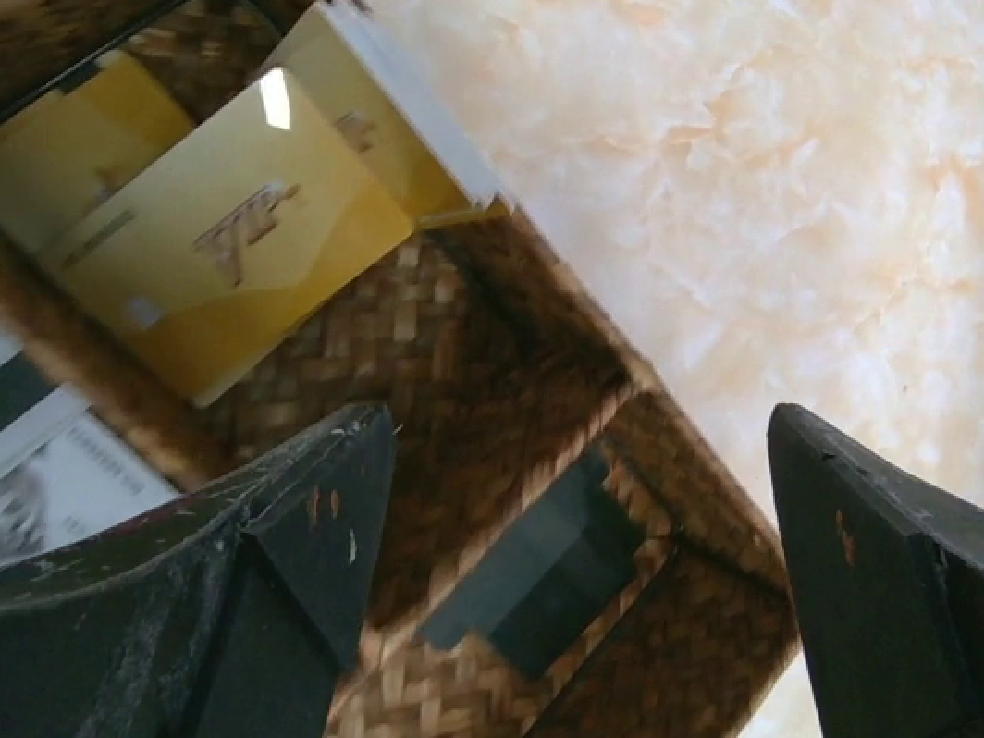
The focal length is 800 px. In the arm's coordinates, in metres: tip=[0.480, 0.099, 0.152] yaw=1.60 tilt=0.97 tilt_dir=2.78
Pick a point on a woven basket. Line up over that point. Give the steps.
Woven basket: pixel (465, 337)
Where the gripper would land: (387, 366)
Error right in the picture ≈ 0.026 m
Error up in the picture ≈ 0.009 m
Picture right, in the arm's axes = (cos(yaw), sin(yaw)) = (cos(1.60), sin(1.60)) = (-0.029, 1.000)
Picture up, in the arm's axes = (-sin(yaw), cos(yaw)) = (-1.000, -0.029)
Move = error right × picture right + error up × picture up = 0.026 × (-0.029, 1.000) + 0.009 × (-1.000, -0.029) = (-0.010, 0.026) m
New position = tip + move = (0.480, 0.099) + (-0.010, 0.026) = (0.470, 0.125) m
Distance to move = √((-0.010)² + 0.026²) = 0.028 m
Lined up before the move (within 0.02 m)? 0.028 ≥ 0.02, so no
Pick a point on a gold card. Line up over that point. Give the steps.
Gold card: pixel (258, 217)
Where the gripper would land: (387, 366)
Error right in the picture ≈ -0.044 m
Error up in the picture ≈ 0.044 m
Picture right, in the arm's axes = (cos(yaw), sin(yaw)) = (cos(1.60), sin(1.60)) = (-0.029, 1.000)
Picture up, in the arm's axes = (-sin(yaw), cos(yaw)) = (-1.000, -0.029)
Move = error right × picture right + error up × picture up = -0.044 × (-0.029, 1.000) + 0.044 × (-1.000, -0.029) = (-0.043, -0.045) m
New position = tip + move = (0.480, 0.099) + (-0.043, -0.045) = (0.437, 0.054) m
Distance to move = √((-0.043)² + (-0.045)²) = 0.062 m
Lined up before the move (within 0.02 m)? 0.062 ≥ 0.02, so no
